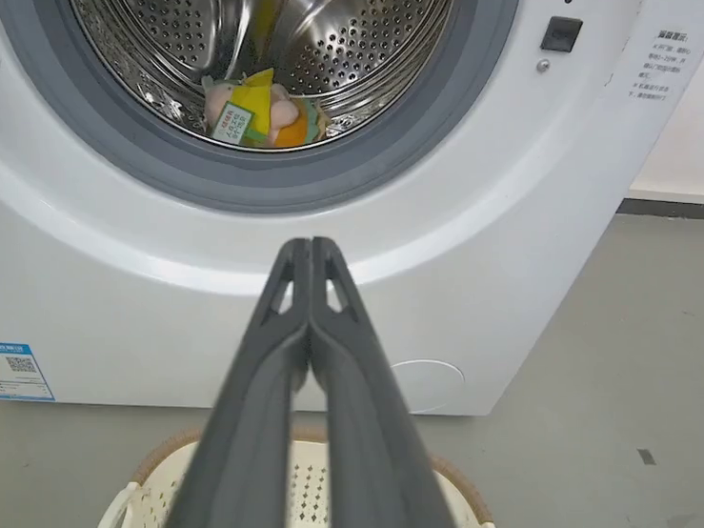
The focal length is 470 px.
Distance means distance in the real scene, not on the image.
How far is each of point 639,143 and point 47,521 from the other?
65.0cm

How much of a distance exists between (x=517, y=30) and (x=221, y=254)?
0.981ft

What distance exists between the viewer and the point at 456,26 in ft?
1.064

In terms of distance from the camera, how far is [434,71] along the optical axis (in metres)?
0.351

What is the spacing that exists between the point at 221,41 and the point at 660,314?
864 millimetres

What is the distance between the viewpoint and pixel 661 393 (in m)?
0.725

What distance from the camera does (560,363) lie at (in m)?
0.737

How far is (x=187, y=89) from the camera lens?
669mm

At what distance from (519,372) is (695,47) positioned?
0.506 metres

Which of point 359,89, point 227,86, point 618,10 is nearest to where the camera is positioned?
point 618,10

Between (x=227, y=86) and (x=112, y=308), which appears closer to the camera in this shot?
(x=112, y=308)

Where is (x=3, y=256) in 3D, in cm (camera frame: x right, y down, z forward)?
(-30.1, -0.5, 37.7)

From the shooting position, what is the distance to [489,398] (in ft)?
1.925

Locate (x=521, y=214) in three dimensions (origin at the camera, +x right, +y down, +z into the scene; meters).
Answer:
(0.138, -0.041, 0.390)

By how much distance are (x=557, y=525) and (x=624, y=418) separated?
207mm

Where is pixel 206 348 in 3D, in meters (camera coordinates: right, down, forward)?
(-0.151, 0.087, 0.479)

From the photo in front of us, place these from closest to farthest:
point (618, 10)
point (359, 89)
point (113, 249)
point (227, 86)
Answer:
point (618, 10) < point (113, 249) < point (227, 86) < point (359, 89)

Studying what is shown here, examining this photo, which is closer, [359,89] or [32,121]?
[32,121]

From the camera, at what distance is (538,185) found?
37.1cm

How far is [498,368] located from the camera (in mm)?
543

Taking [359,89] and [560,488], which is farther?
[359,89]

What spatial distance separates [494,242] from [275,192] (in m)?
0.192

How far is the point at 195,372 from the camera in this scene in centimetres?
50.6
